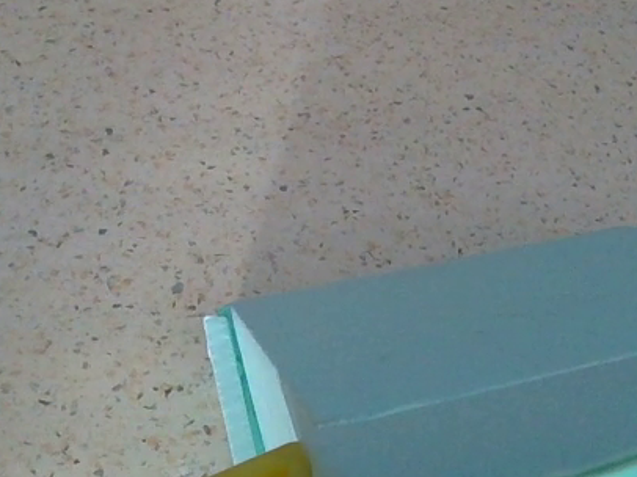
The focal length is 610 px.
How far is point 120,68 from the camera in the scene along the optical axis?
28.6cm

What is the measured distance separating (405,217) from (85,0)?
19.9 cm

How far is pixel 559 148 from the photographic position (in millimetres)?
289

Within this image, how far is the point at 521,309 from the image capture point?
0.14 m

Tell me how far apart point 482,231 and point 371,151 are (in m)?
0.06

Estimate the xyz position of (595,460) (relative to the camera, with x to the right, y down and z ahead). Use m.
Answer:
(0.030, 0.024, 0.066)

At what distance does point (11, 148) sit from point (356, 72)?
0.16 meters

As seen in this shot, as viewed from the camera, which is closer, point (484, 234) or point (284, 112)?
point (484, 234)

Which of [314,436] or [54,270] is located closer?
[314,436]

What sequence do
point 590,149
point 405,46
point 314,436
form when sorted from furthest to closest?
point 405,46, point 590,149, point 314,436

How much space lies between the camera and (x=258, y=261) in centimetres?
23.6

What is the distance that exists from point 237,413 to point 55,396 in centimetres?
6.1

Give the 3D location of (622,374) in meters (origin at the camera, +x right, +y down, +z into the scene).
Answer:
(0.045, 0.020, 0.090)

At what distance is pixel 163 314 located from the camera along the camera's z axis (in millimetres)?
219

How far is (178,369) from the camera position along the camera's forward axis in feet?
0.68

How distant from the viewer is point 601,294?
14.5 cm

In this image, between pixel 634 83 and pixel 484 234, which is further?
pixel 634 83

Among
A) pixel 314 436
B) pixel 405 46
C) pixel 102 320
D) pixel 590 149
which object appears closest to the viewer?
pixel 314 436

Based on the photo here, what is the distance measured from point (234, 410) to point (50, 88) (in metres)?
0.17

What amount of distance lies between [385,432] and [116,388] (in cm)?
14.5

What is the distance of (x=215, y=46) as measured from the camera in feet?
0.99

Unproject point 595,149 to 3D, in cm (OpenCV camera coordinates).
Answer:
(13.2, -4.2, 29.1)

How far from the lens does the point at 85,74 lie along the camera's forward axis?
282mm
